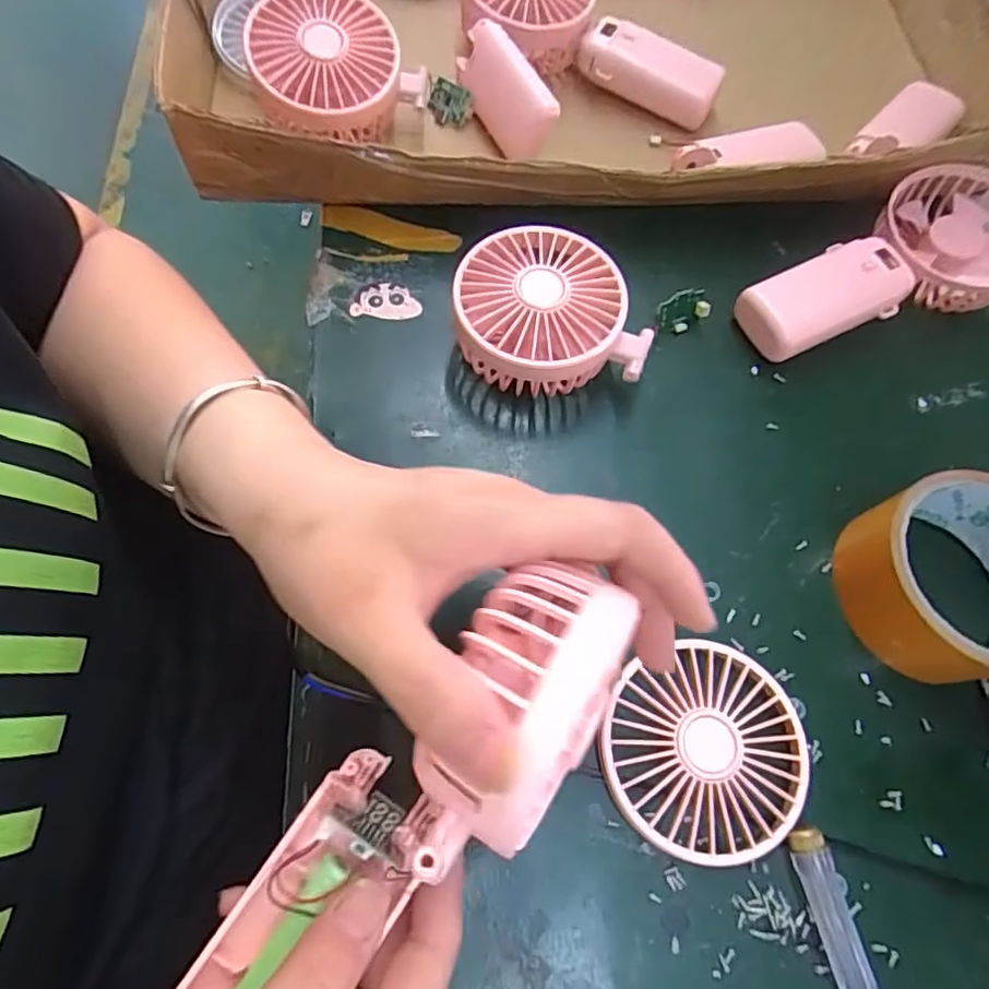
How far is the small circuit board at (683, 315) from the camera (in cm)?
35.4
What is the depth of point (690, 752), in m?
0.262
